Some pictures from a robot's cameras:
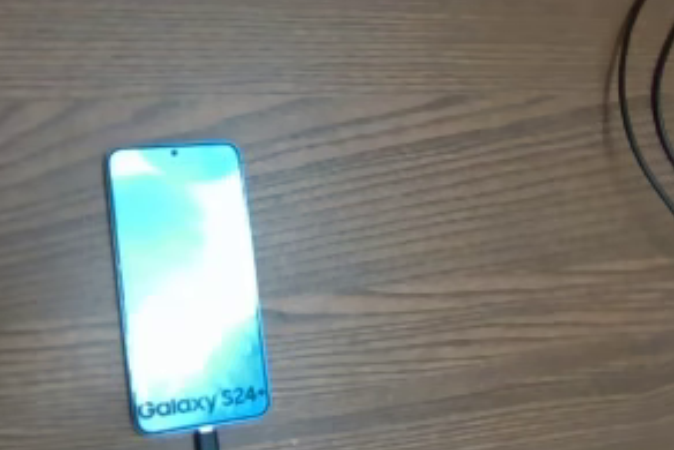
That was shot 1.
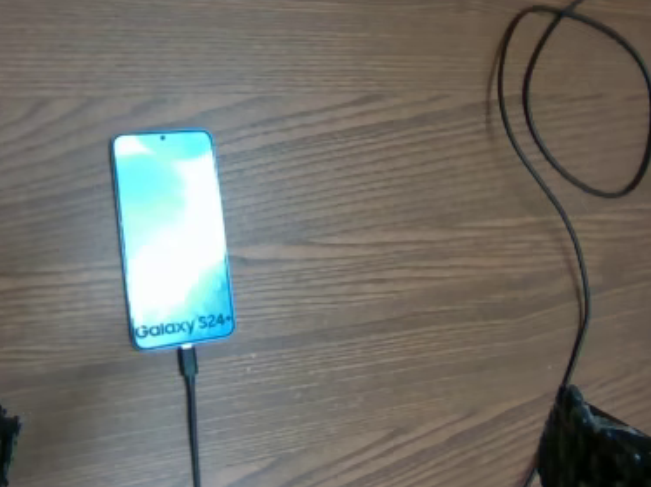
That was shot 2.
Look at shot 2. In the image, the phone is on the left.
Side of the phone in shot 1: left.
